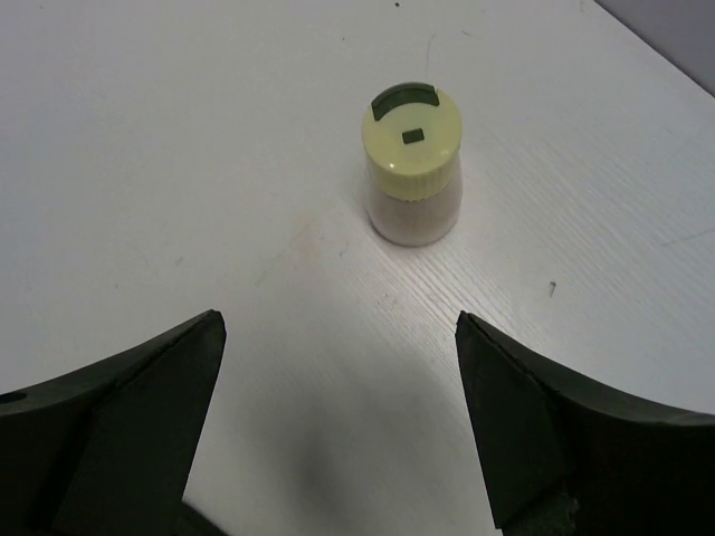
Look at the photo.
Query: How far in the gripper's pointing direction does the cream-white bottle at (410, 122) lie beyond the fingertips?
Result: Approximately 98mm
Query: pointing line of jaws within 50mm of the cream-white bottle
Result: Yes
